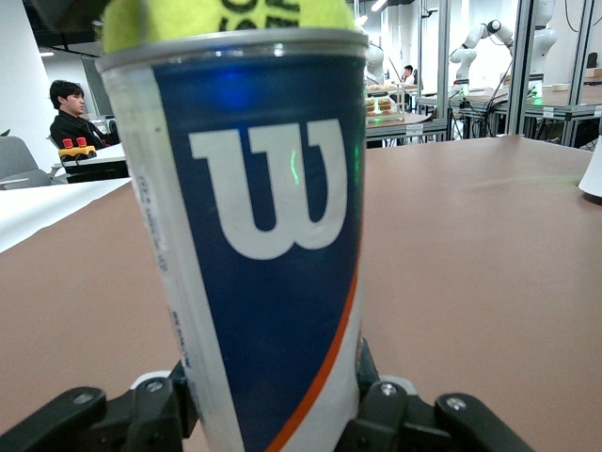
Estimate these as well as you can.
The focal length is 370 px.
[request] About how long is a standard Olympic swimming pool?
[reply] 50 metres
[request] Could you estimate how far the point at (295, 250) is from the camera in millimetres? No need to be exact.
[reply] 90
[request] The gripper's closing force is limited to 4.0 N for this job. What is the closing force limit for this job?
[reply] 4.0 N
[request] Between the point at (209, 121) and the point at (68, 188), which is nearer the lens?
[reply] point at (209, 121)
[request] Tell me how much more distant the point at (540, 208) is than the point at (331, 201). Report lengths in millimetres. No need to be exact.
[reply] 451
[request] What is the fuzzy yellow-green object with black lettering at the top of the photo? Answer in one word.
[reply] Ball
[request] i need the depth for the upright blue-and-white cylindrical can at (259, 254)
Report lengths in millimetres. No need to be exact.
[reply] 88
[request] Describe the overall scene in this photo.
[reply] A gripper's dark fingers are around a container with a large W on its label, above a brown tabletop. Behind it is a bright indoor workspace with white robot arms on metal-framed benches at the right. A person in dark clothing sits at the left.
